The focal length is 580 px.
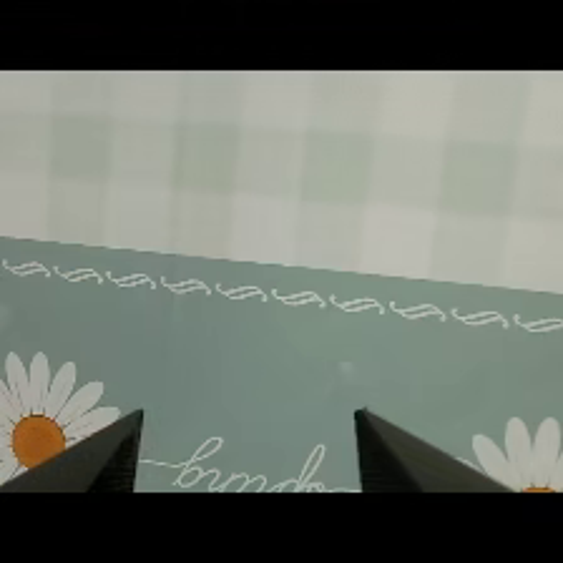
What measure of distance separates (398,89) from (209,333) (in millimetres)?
180

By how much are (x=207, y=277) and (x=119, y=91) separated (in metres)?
0.125

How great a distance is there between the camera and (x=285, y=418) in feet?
1.171

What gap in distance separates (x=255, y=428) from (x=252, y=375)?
33 millimetres

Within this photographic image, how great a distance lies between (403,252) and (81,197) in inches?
7.93

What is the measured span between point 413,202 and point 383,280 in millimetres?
48

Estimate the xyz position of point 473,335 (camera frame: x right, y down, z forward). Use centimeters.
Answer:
(13.3, 1.3, 33.6)

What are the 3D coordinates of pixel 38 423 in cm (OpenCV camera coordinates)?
(-13.7, 7.3, 38.4)

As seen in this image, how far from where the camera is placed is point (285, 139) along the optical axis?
0.340m

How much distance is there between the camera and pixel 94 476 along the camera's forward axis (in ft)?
0.481

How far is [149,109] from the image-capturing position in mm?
350

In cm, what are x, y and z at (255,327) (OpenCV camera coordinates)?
(0.7, 0.9, 35.6)

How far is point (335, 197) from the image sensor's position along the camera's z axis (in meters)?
0.340

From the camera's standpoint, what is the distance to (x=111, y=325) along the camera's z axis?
0.371 metres

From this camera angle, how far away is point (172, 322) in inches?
14.35

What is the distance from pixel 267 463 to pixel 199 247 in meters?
0.141

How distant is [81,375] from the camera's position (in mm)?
377

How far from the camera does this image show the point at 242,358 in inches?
14.13
